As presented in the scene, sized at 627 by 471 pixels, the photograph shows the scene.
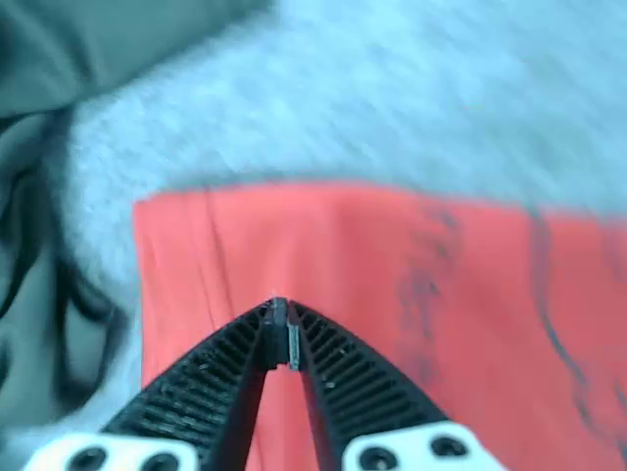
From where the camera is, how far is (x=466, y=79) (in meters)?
0.13

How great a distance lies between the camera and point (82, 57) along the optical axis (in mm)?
118

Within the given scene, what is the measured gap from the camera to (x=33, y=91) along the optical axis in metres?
0.12

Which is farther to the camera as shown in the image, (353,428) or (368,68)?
(368,68)

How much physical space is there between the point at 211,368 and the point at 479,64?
0.11 metres

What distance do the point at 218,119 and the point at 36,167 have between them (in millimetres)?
55

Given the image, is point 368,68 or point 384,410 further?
point 368,68

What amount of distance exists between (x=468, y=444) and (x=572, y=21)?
0.12 metres

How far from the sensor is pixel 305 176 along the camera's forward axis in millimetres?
133

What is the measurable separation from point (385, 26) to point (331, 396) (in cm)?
9.9

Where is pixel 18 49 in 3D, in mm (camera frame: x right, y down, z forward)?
(-73, -47, 114)

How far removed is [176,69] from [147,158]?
27 mm

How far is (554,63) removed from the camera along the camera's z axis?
0.13 m

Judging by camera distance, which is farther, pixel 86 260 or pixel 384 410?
pixel 86 260

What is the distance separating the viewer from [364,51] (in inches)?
5.01

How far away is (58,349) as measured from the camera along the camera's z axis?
0.426ft

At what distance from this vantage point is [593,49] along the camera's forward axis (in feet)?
0.42

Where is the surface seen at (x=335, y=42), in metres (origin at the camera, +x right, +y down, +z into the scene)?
(0.009, -0.054, 0.126)

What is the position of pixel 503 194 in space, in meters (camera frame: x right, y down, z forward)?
(0.061, -0.011, 0.137)

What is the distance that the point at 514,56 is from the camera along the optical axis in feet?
0.42
